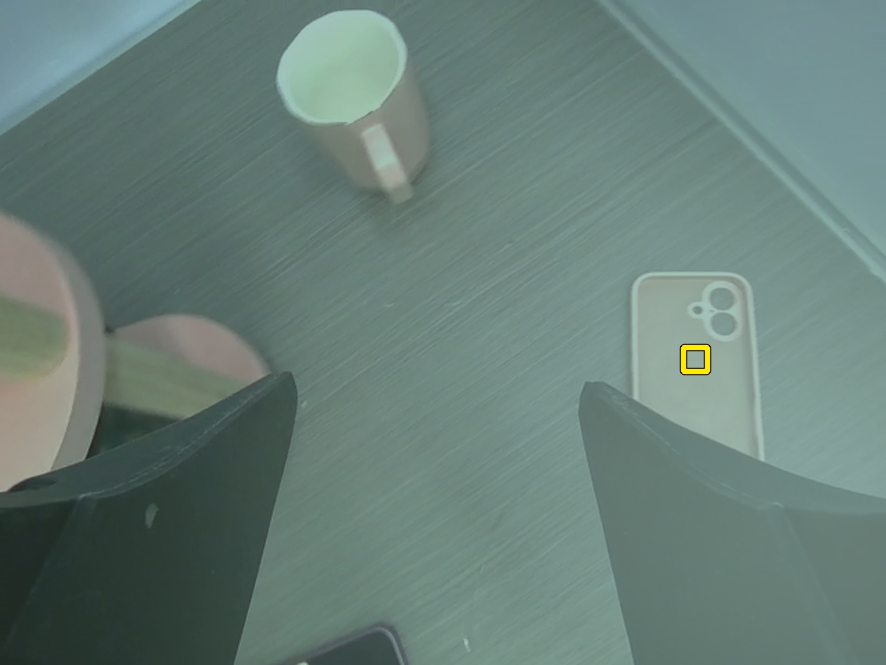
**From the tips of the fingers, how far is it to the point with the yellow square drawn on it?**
Approx. 0.27m.

